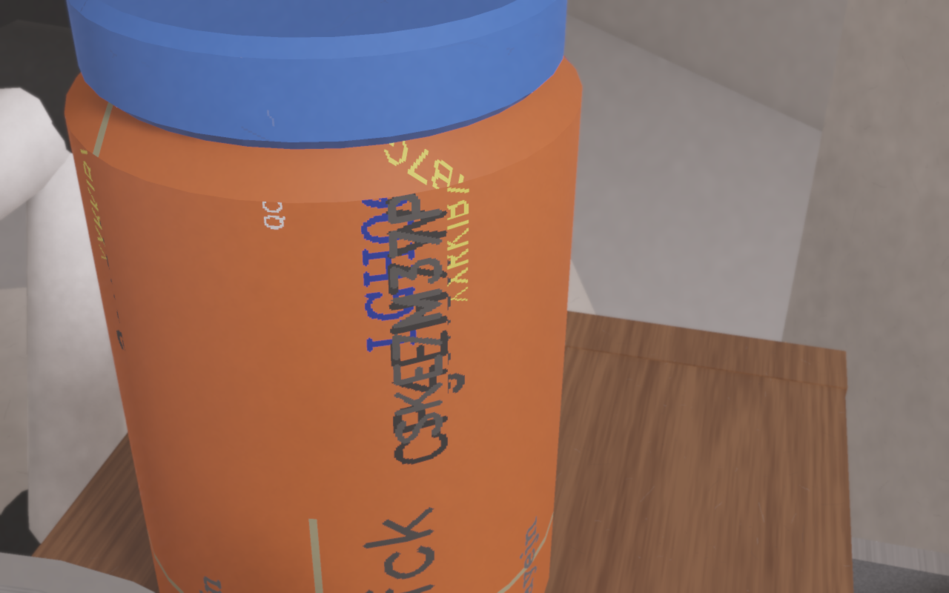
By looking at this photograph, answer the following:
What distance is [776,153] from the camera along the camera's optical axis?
3.44 m

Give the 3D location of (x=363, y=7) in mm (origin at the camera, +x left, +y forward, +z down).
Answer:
(14, 148, -37)

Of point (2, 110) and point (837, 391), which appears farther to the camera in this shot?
point (2, 110)

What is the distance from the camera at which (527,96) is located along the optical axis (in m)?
0.16

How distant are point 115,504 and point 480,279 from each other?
131 millimetres

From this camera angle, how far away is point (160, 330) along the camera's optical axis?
6.50 inches

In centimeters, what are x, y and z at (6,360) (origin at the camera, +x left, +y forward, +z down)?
(49.6, 121.4, 6.8)

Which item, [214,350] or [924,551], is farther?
[924,551]

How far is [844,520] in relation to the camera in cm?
25.1

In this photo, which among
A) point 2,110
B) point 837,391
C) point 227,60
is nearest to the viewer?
point 227,60

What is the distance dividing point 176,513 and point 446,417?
51 mm

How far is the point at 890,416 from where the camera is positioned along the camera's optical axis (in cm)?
129.4

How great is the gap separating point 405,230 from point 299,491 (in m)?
0.05

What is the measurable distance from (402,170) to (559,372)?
0.199 feet

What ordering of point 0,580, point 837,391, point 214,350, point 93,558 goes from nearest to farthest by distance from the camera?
point 0,580
point 214,350
point 93,558
point 837,391

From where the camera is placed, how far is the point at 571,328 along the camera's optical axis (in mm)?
311

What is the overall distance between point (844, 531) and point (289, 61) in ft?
0.56

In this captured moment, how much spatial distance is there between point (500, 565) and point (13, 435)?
1.02 m

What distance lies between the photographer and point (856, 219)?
1.34 metres

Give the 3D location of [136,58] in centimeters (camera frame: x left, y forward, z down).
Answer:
(4.3, 14.5, -3.0)

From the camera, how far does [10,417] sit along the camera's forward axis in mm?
1135

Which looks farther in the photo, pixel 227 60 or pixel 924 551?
pixel 924 551

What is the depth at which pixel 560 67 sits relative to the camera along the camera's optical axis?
0.17m
